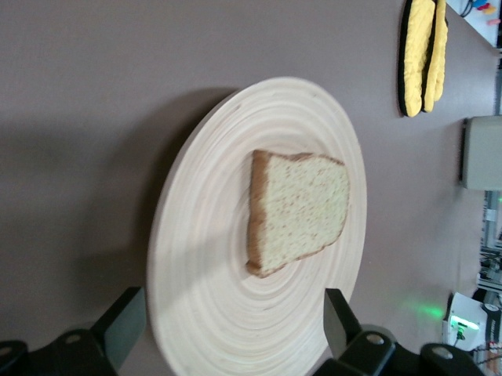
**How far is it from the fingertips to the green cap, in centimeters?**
not in the image

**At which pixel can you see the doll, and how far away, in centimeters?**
doll not found

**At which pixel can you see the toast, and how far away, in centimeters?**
(302, 207), 30.9 cm

